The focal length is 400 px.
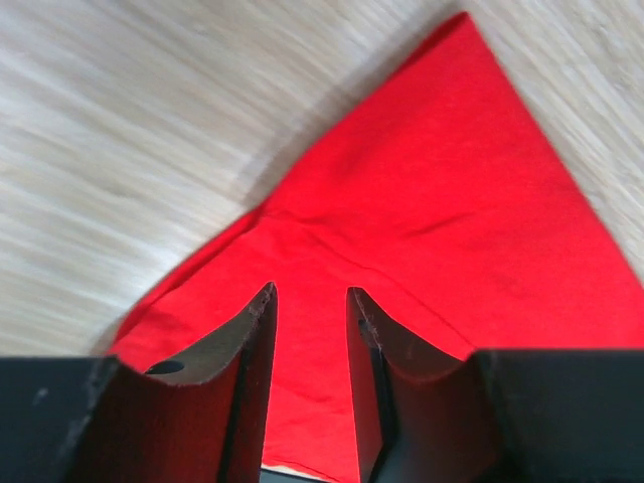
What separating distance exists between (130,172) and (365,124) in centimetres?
11.4

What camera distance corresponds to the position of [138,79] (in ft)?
0.53

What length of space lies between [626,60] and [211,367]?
0.689 feet

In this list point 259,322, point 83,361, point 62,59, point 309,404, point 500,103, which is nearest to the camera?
point 83,361

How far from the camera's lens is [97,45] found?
6.02 inches

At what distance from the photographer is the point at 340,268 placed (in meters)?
0.23

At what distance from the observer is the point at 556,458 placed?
0.096 ft

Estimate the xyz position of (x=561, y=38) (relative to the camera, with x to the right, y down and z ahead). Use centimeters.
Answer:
(10.1, -8.6, 16.4)

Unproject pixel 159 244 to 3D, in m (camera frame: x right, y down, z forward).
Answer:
(-0.089, 0.000, 0.215)

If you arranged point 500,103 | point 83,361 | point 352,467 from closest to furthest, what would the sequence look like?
point 83,361 → point 500,103 → point 352,467

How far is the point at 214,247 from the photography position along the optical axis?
0.22 meters

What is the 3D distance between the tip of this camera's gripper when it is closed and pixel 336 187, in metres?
0.07

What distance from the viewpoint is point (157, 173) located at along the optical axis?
0.19m

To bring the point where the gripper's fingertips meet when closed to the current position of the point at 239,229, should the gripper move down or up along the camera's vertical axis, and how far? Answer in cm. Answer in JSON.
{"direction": "up", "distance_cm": 2.6}

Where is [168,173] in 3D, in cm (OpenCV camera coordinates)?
(-7.4, -3.4, 18.9)

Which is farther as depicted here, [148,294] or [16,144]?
[148,294]

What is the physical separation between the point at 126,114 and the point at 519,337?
29.1cm

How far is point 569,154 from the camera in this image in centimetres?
19.9

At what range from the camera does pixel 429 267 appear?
0.782 ft

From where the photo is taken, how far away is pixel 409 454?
62mm

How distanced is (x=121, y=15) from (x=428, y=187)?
0.501 ft

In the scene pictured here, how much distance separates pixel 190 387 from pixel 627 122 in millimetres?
232

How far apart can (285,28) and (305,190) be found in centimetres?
7.4

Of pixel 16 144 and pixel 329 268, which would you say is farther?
pixel 329 268

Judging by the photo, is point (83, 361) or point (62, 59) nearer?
point (83, 361)

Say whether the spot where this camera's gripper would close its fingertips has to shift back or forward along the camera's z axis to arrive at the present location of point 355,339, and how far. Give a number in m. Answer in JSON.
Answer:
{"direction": "back", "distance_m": 0.044}

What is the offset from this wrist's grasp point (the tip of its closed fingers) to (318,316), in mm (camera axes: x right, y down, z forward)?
(0, 30, 111)
